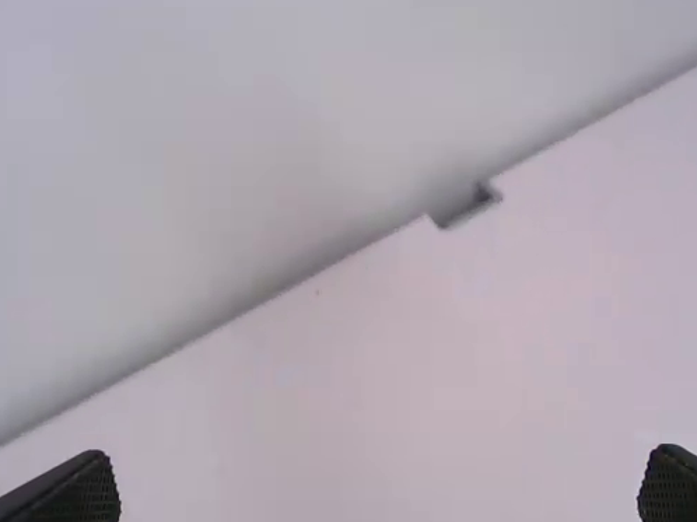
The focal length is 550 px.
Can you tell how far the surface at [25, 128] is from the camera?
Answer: Around 361 mm.
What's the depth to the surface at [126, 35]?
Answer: It's roughly 350 mm from the lens.
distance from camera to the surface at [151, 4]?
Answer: It's about 345 mm away.
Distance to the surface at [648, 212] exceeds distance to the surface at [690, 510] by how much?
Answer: The gap is 359 mm.
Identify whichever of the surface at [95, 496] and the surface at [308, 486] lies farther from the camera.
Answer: Looks like the surface at [308, 486].
